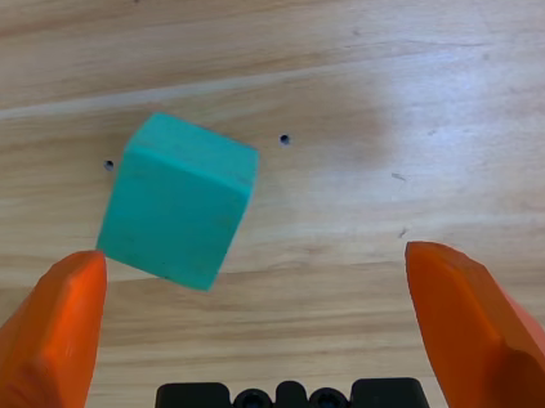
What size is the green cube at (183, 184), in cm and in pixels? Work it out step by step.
Actual size ≈ 5.4 cm
Endpoints: (149, 271), (205, 129)
Apparent size = √((205 − 149)² + (271 − 129)²) = 153 px
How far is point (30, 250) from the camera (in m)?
0.22
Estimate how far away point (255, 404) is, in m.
0.07
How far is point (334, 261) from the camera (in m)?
0.20
